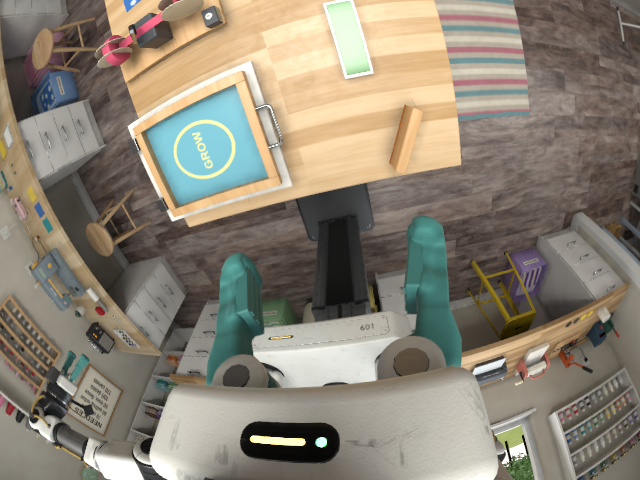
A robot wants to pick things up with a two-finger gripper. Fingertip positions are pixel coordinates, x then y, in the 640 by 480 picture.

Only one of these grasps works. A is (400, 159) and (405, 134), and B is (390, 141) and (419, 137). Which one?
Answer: B

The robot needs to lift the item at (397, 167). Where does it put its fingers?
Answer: [[389, 140], [421, 137]]

